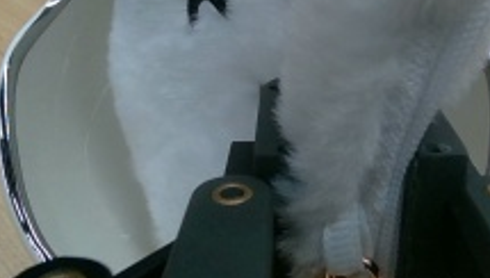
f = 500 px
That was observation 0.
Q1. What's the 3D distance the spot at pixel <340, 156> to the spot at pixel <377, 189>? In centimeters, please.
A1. 0.9 cm

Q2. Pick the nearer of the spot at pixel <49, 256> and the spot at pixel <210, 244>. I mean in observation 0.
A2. the spot at pixel <210, 244>

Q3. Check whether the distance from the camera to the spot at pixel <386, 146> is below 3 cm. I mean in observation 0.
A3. no

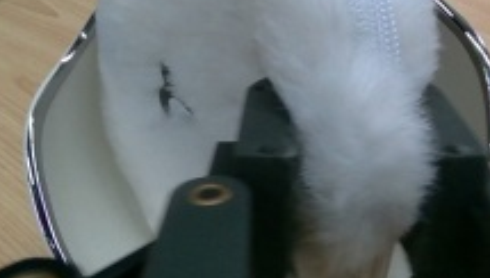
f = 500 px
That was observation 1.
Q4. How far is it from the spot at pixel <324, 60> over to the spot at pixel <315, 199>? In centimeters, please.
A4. 2.0 cm

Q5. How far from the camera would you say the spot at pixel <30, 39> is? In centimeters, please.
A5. 32.2 cm

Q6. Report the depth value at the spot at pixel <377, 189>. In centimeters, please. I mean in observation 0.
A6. 7.6 cm

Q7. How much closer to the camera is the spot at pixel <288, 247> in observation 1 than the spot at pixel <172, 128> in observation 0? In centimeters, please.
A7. 2.5 cm

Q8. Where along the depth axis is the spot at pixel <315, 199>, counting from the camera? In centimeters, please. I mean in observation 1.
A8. 7.2 cm

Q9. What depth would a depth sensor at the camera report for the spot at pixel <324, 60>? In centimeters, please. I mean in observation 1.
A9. 6.7 cm

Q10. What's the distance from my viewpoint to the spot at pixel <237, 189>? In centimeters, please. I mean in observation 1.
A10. 6.9 cm

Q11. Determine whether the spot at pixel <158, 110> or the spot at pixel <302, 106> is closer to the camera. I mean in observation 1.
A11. the spot at pixel <302, 106>

